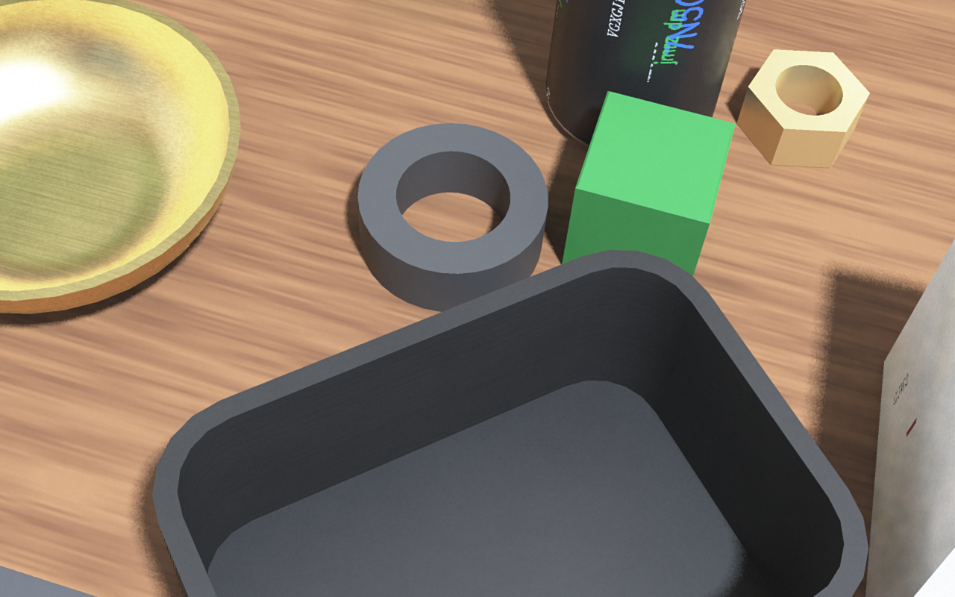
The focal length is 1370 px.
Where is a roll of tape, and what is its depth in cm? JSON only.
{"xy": [458, 171], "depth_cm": 39.9}
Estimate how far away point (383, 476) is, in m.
0.35
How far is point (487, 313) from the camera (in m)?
0.32
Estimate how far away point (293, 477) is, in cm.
33.5
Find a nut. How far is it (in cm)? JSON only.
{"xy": [809, 89], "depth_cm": 42.8}
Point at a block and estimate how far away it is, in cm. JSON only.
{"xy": [648, 181], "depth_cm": 36.6}
